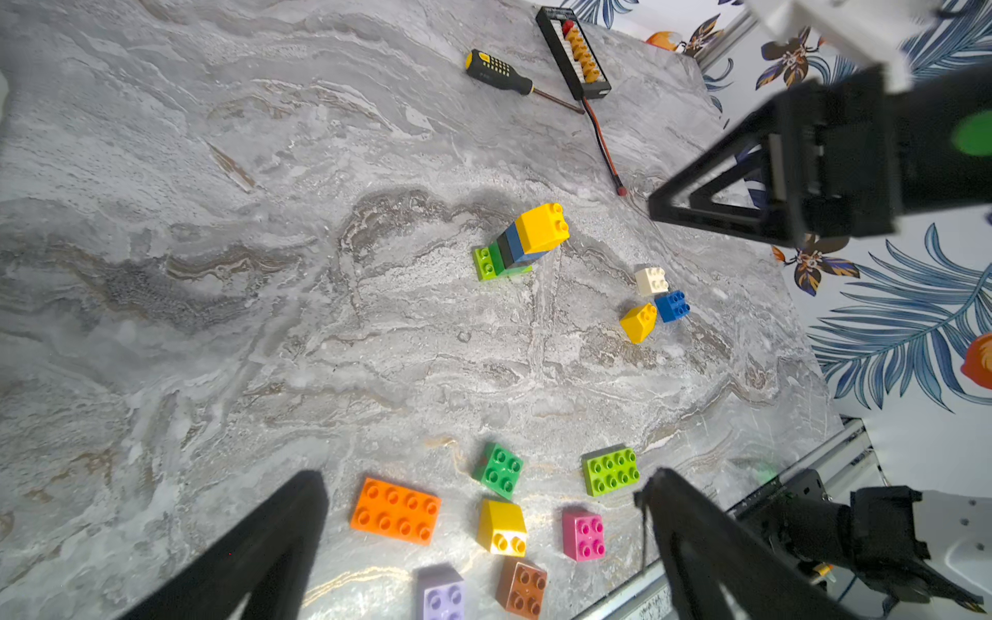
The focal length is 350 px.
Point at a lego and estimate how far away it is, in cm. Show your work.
Location: (394, 511)
Edge pixels: (358, 502), (435, 523)
Size in the image = √((435 − 358)² + (523 − 502)²) = 80 px
Physical size ≈ 6.2 cm
Distance from the camera = focal length × physical size / size in the image = 350 × 6.2 / 80 = 27.1 cm
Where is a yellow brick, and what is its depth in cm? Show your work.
Location: (542, 227)
Edge pixels: (519, 236), (565, 221)
Size in the image = √((565 − 519)² + (236 − 221)²) = 48 px
Physical size ≈ 4.0 cm
Distance from the camera = focal length × physical size / size in the image = 350 × 4.0 / 48 = 29.2 cm
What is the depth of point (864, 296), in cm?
59.2
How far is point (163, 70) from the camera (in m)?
0.291
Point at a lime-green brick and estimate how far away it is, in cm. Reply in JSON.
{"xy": [611, 472], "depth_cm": 35.4}
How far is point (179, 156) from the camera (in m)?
0.279
